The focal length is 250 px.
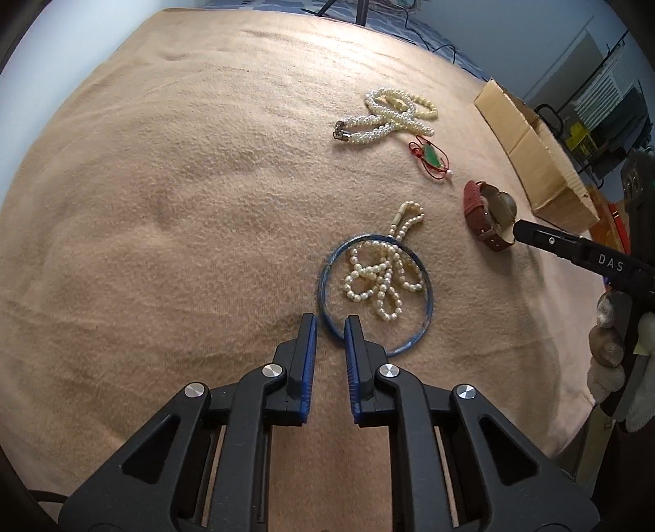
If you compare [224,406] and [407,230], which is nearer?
[224,406]

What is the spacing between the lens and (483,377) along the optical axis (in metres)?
0.137

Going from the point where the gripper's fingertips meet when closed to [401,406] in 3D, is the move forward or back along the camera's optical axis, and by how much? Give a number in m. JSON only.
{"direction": "back", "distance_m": 0.068}

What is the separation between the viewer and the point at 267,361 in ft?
0.363

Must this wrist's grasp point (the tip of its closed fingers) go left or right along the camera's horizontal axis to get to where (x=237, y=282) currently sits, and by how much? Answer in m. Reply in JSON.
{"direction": "left", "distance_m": 0.045}

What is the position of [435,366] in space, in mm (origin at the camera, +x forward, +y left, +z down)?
(132, -64, 65)

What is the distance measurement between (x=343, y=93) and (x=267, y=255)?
188mm

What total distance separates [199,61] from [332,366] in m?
0.312

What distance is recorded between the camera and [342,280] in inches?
5.40

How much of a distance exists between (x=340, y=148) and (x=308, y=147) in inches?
0.97

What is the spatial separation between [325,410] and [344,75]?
1.006 ft

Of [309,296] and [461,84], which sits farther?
[461,84]

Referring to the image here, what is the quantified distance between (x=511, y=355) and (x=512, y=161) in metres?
0.270

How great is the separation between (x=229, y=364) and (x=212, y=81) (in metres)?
0.234

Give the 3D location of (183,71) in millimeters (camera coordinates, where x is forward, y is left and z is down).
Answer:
(174, 149, -193)

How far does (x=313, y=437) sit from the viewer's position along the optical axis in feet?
0.333

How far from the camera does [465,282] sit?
160mm

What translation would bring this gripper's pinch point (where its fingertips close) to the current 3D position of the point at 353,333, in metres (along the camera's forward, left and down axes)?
(-0.027, -0.011, -0.003)

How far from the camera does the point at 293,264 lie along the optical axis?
0.435 ft

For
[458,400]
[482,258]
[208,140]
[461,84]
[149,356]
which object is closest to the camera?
[458,400]

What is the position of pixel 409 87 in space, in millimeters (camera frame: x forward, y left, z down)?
(266, -108, -227)

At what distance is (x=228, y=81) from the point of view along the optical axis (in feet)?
0.589

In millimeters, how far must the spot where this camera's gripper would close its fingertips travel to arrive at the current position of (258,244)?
56

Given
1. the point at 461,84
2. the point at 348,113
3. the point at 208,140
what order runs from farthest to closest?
1. the point at 461,84
2. the point at 348,113
3. the point at 208,140

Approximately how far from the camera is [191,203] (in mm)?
129

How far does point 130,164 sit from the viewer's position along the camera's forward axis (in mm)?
124

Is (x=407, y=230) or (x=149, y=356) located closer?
(x=149, y=356)
